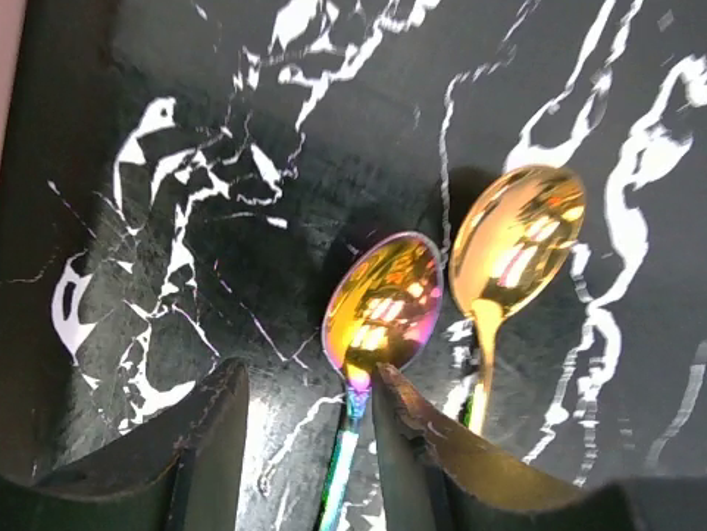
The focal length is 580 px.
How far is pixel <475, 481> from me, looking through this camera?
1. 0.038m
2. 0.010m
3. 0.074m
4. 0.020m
3. 0.074m
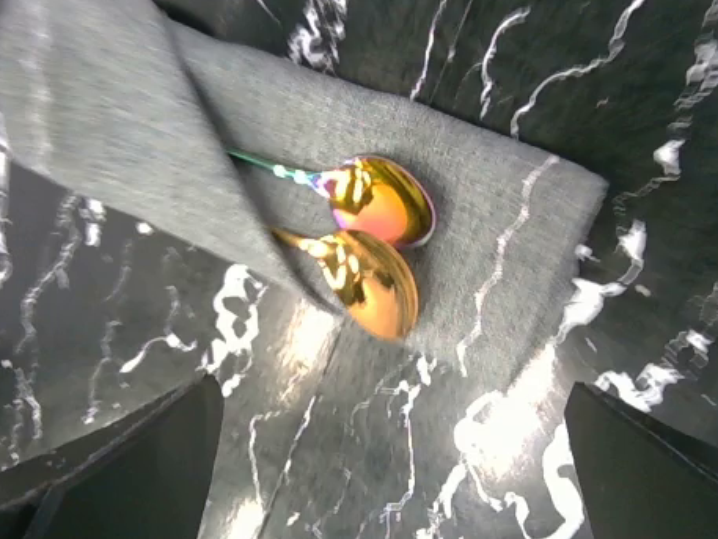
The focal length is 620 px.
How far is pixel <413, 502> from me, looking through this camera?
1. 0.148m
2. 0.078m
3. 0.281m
3. 0.281m
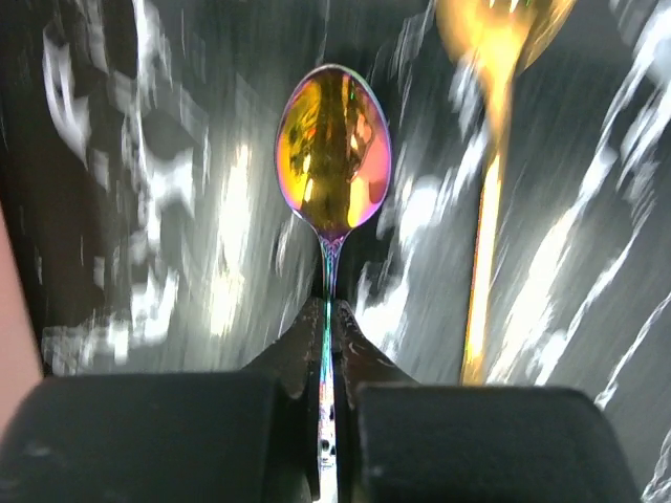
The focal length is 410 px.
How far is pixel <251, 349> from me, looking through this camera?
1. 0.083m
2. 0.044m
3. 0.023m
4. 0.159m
4. 0.159m
